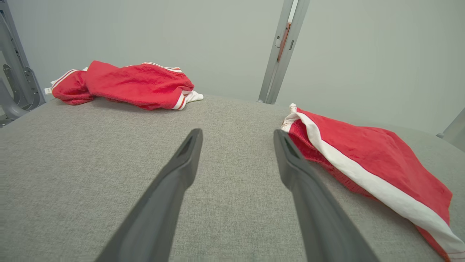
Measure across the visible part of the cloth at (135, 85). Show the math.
Actual size ≈ 26.7 cm
Opposite edges: (52, 83), (193, 87)
Size in the image = √((193 − 52)² + (87 − 83)²) = 141 px
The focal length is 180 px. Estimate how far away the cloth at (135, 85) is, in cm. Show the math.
Distance = focal length × actual size ÷ size in the image = 180 × 26.7 ÷ 141 = 34.1 cm
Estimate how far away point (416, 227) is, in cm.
21.1
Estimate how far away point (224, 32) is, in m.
0.641
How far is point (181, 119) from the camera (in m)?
0.319
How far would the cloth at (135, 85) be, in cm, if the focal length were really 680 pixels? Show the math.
Distance = focal length × actual size ÷ size in the image = 680 × 26.7 ÷ 141 = 128.8 cm
